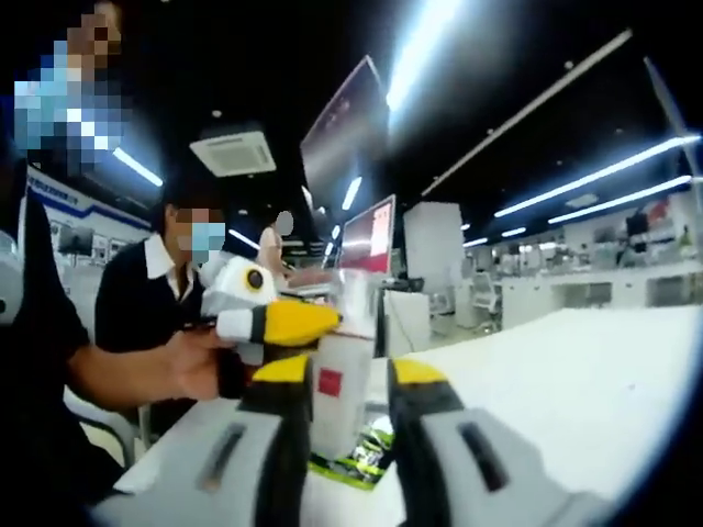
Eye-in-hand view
closer to camera (the spot at (x=334, y=335) vs the spot at (x=314, y=251)):
the spot at (x=334, y=335)
the spot at (x=348, y=174) vs the spot at (x=227, y=136) closest:
the spot at (x=348, y=174)
larger camera distance the spot at (x=433, y=153) or the spot at (x=404, y=119):
the spot at (x=433, y=153)
the spot at (x=171, y=143) camera depth:
1.93 m
est. distance the spot at (x=314, y=251) to the spot at (x=334, y=335):
5.91 m
